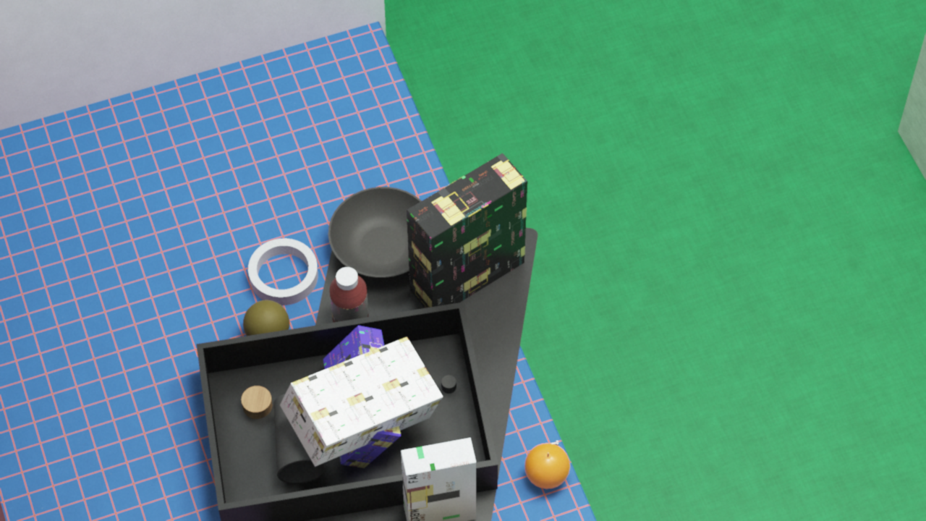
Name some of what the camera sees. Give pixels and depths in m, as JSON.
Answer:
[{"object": "cylinder", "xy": [257, 402], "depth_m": 3.103}, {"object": "bottle", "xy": [348, 296], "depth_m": 3.116}]

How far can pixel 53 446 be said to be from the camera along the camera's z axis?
3094 millimetres

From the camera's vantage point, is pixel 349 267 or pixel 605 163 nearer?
pixel 349 267

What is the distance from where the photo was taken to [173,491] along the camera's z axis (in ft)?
10.03

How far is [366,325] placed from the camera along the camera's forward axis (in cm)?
311.9

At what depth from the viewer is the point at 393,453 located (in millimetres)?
3083

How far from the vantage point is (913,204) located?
4.39 m

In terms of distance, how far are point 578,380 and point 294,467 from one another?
120.6 cm

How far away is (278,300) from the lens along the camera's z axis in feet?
10.51

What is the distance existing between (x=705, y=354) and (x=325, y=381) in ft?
4.59

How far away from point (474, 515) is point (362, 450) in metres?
0.18

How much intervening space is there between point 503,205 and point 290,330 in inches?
13.66

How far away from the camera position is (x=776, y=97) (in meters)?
4.53

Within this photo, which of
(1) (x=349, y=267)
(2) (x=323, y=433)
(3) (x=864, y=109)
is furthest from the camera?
(3) (x=864, y=109)

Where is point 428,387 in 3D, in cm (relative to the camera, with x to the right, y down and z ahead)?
(-4.7, 17.3, 301.1)

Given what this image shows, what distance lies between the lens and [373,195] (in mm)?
3276

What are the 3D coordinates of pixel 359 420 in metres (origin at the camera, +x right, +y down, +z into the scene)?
(-0.137, 0.213, 2.953)

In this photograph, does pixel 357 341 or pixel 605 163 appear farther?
pixel 605 163
